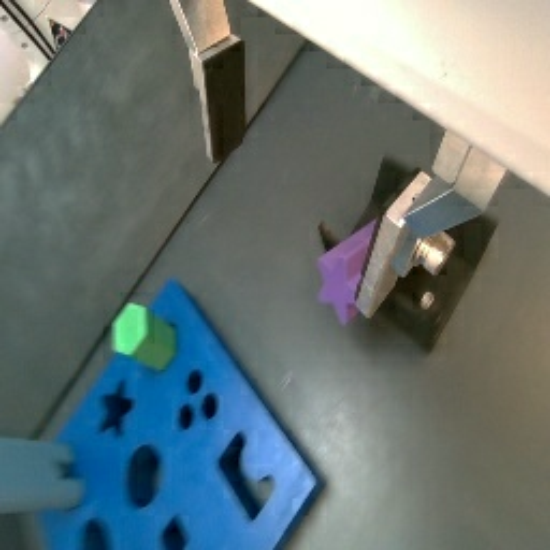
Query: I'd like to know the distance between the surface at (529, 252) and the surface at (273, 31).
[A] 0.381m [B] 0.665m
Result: [A]
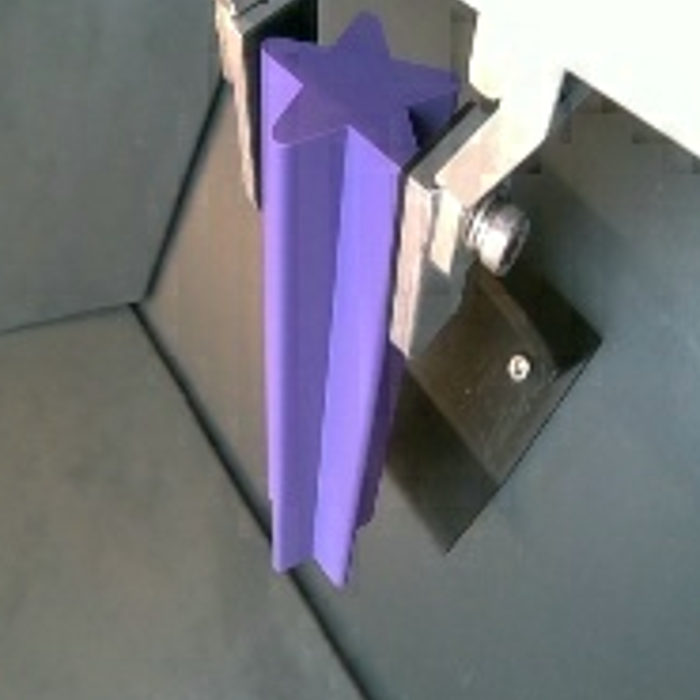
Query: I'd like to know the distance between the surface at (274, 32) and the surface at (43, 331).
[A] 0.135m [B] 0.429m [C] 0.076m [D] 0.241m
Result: [B]
